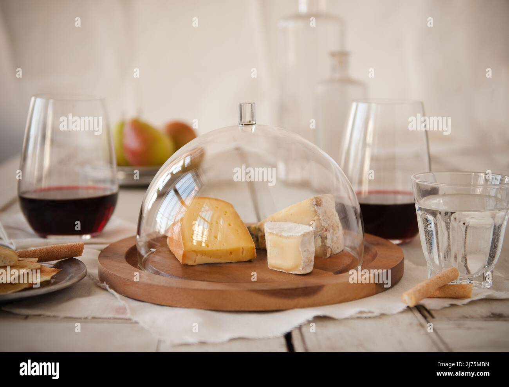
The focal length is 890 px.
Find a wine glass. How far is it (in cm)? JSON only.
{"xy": [67, 167], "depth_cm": 79.8}
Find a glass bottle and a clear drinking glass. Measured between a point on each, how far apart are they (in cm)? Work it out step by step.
Glass bottle: pixel (335, 103), depth ~ 104.9 cm
Clear drinking glass: pixel (385, 164), depth ~ 78.4 cm
Offset in the image plane ~ 8.2 cm
Depth offset = 104.9 - 78.4 = 26.5 cm
Total distance = sqrt(offset in the image plane**2 + depth offset**2) = sqrt(8.2**2 + 26.5**2) = 27.7 cm
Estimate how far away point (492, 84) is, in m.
1.357
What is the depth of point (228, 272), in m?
0.661
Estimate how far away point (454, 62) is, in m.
1.359
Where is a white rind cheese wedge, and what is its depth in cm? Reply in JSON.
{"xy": [309, 217], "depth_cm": 68.7}
